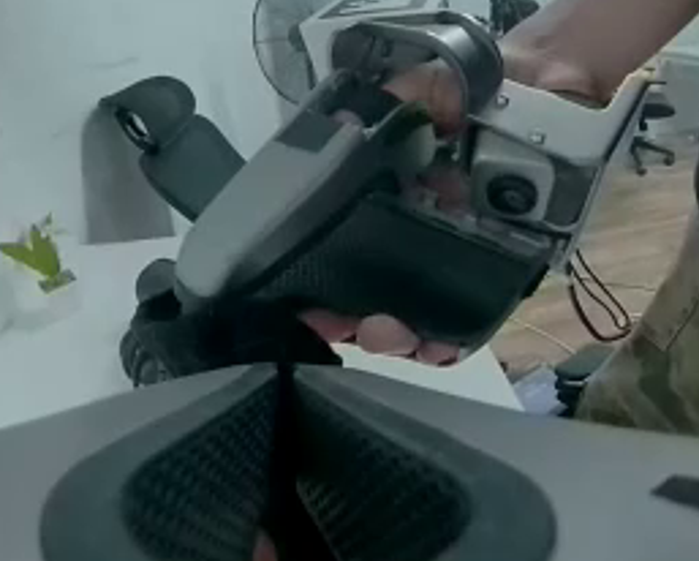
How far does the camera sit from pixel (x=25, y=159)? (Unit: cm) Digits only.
50.4
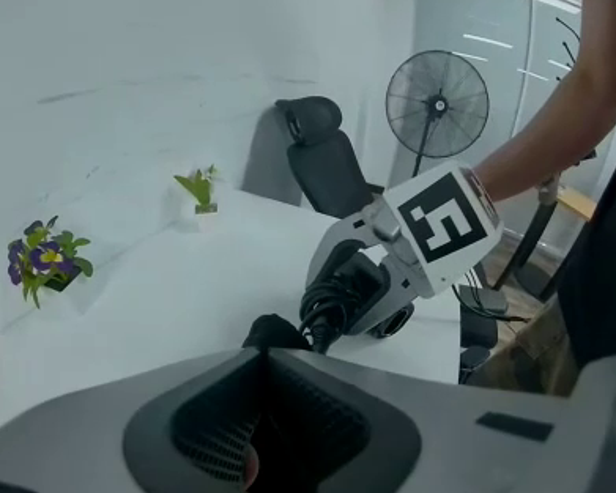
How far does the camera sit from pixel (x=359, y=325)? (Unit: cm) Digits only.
25.9
